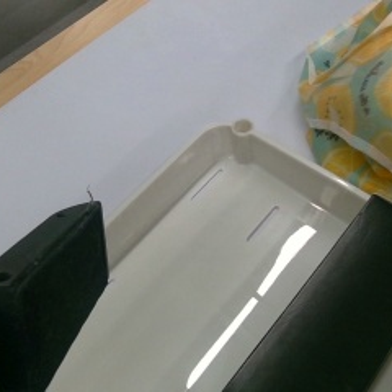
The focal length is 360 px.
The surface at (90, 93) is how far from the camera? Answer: about 0.356 m
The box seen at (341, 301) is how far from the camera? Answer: about 0.166 m
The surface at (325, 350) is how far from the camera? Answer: about 0.157 m
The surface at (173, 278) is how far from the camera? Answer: about 0.246 m
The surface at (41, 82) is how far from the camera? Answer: about 0.378 m
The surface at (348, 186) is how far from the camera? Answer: about 0.220 m
